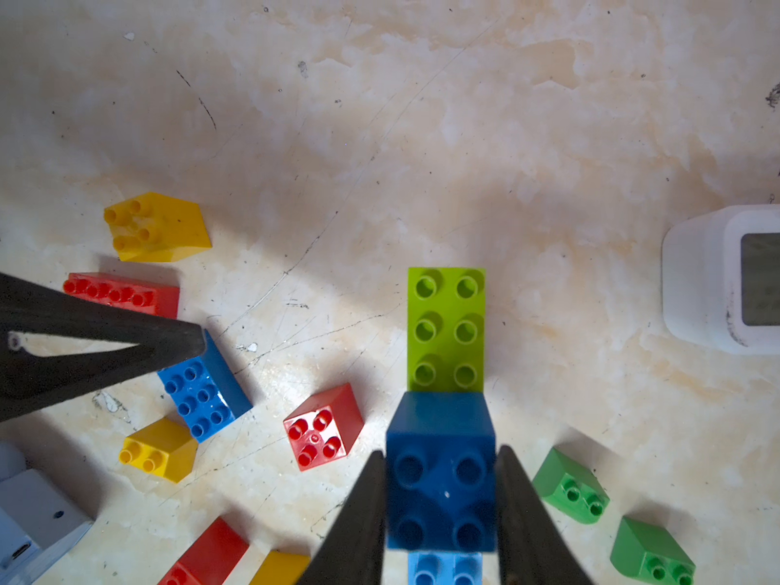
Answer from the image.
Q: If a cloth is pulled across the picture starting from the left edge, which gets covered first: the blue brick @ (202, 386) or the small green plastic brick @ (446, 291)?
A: the blue brick
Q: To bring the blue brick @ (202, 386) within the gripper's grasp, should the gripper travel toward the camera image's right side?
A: no
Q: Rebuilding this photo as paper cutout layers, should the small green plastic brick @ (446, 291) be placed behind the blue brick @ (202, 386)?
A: no
